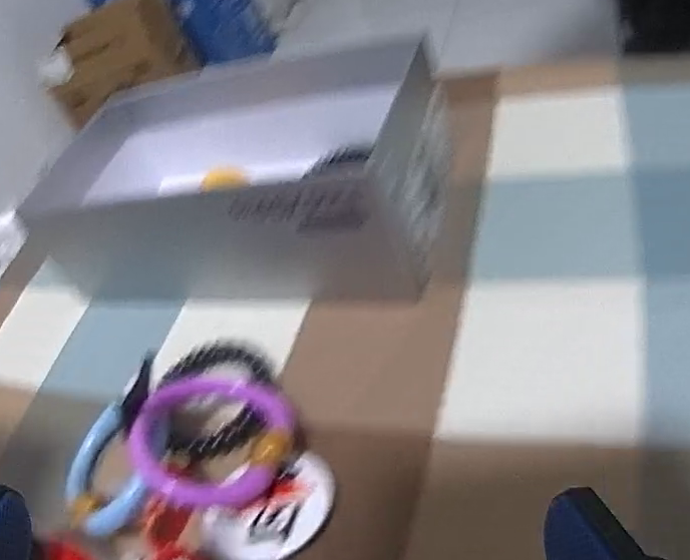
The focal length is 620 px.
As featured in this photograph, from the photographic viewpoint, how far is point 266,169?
1.056ft

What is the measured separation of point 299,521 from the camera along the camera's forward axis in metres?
0.171

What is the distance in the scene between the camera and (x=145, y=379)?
7.55 inches

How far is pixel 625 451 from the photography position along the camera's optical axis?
0.526 ft

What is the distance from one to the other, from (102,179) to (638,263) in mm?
263

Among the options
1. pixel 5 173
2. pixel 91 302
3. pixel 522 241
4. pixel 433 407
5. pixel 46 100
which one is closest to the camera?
pixel 433 407

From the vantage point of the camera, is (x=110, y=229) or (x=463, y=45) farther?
(x=463, y=45)

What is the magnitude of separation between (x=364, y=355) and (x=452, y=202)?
82mm

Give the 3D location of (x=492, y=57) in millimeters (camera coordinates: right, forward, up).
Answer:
(300, 1159, 444)

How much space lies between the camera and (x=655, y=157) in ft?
0.774

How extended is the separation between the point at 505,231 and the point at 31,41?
1250 mm

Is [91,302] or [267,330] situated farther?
[91,302]

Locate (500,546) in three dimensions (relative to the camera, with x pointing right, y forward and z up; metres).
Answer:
(0.044, 0.154, -0.072)

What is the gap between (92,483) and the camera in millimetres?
217

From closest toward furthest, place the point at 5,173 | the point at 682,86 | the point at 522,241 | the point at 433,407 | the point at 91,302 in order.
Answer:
the point at 433,407
the point at 522,241
the point at 682,86
the point at 91,302
the point at 5,173

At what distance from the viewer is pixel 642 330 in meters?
0.185

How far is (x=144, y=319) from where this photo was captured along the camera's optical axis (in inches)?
10.86

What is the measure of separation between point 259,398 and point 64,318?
153 mm

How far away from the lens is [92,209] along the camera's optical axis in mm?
237

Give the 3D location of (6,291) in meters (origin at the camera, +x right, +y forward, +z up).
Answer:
(-0.206, 0.337, -0.005)

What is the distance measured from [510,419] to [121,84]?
113.2cm

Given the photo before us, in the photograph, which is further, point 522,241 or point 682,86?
point 682,86
